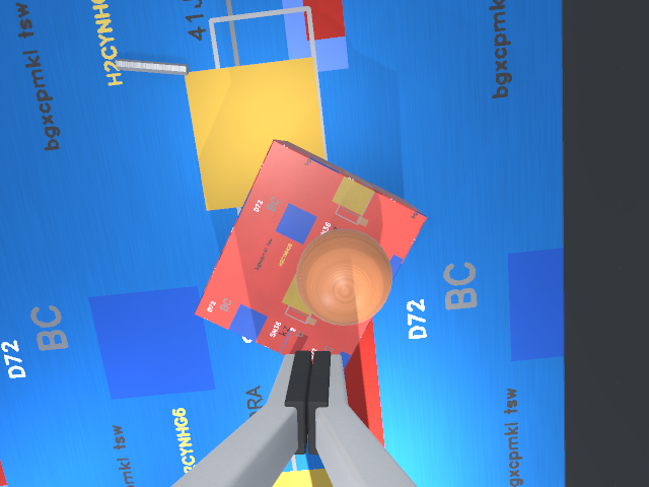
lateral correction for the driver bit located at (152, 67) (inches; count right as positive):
-5.5
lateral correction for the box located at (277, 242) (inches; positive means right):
-1.3
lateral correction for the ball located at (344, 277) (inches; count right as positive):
+0.4
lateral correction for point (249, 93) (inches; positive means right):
-2.6
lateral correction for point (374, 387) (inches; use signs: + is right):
+1.6
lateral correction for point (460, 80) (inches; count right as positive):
+4.1
